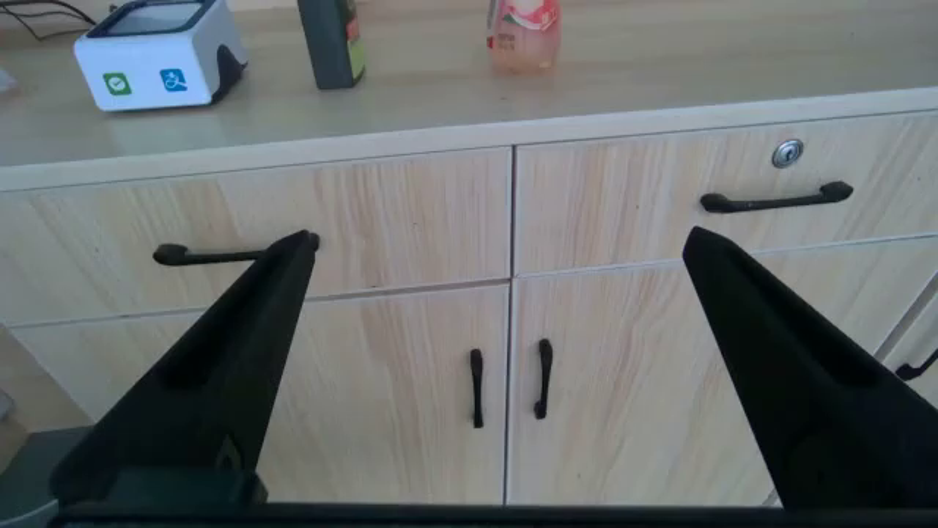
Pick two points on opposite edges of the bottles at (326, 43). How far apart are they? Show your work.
True size ~ 4.4 cm
Edges: (308, 46), (359, 38)
Apparent size = sqrt((359 - 308)**2 + (46 - 38)**2) = 52 px
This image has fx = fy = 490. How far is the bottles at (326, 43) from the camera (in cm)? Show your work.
Depth = focal length * true size / apparent size = 490 * 4.4 / 52 = 41.5 cm
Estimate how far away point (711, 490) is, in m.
0.82
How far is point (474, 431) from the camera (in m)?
0.61
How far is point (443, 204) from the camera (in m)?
0.38
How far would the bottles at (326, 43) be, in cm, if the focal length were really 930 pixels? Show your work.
Depth = focal length * true size / apparent size = 930 * 4.4 / 52 = 78.7 cm
